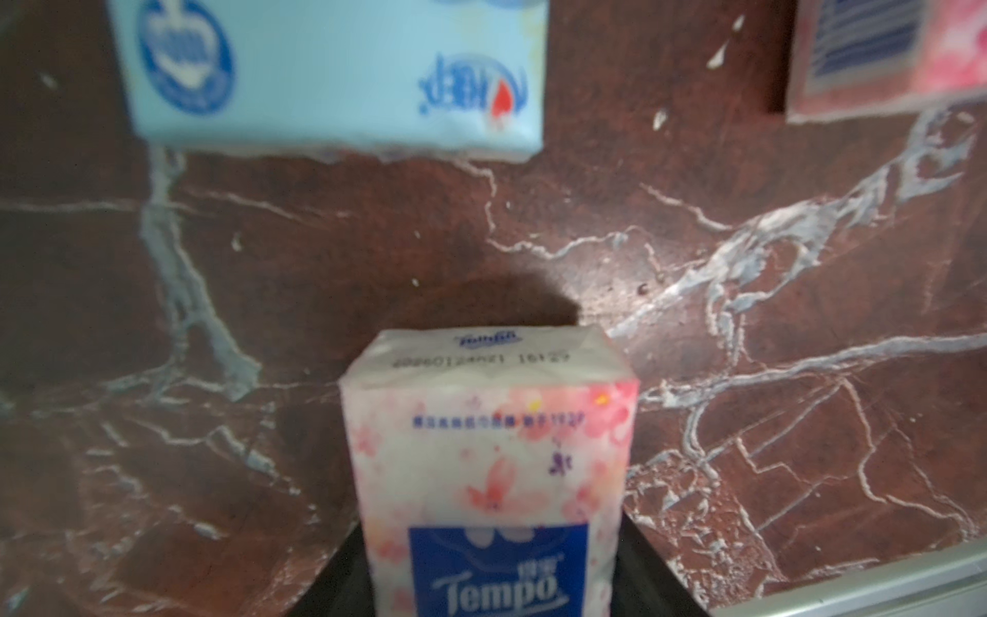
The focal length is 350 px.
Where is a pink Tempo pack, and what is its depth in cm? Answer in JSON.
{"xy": [491, 416], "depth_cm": 5.8}
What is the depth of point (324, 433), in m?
0.09
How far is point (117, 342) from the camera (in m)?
0.07
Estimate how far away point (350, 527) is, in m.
0.10
